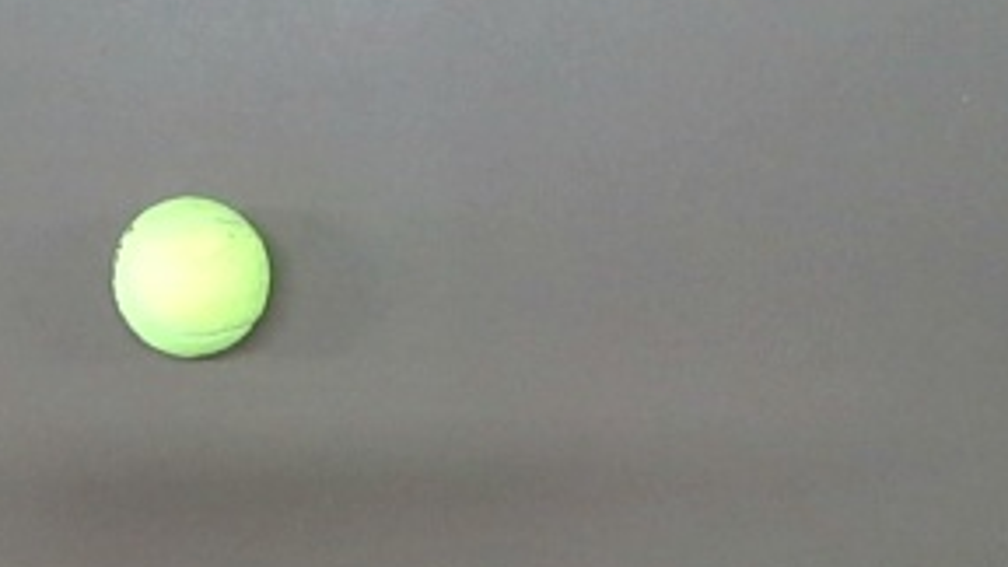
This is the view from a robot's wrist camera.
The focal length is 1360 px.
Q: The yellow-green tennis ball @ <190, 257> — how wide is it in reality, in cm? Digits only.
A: 6
